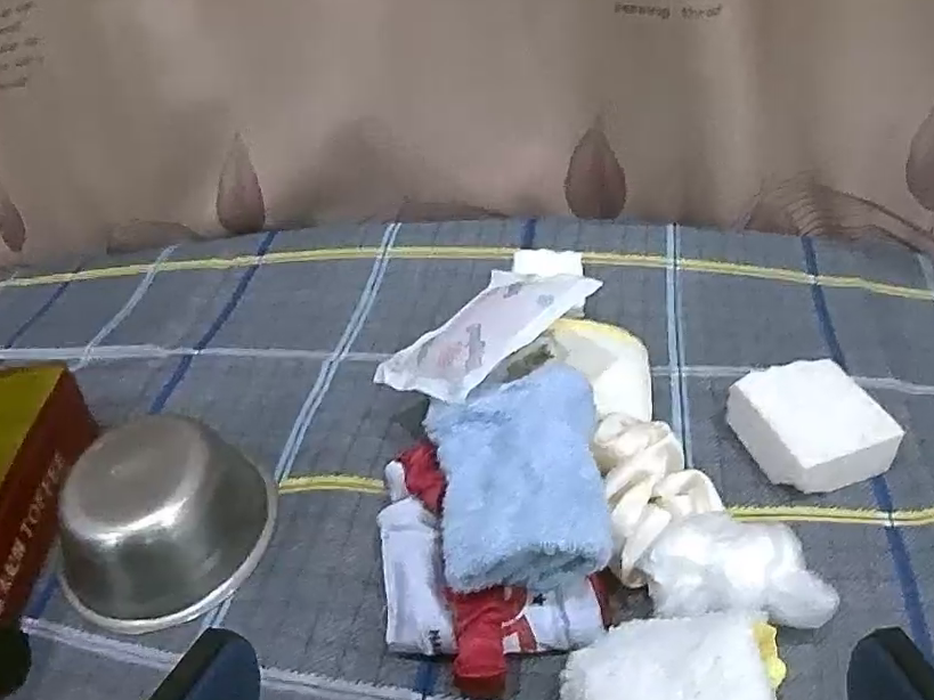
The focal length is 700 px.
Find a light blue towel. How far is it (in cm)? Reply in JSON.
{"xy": [524, 493], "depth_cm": 25.8}
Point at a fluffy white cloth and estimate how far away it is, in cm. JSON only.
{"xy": [663, 693], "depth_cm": 21.7}
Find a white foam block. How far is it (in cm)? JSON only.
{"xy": [809, 425], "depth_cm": 33.2}
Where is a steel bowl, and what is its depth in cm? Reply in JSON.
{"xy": [162, 509], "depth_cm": 27.6}
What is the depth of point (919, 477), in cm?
34.2
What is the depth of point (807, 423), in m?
0.33
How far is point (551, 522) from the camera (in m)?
0.25
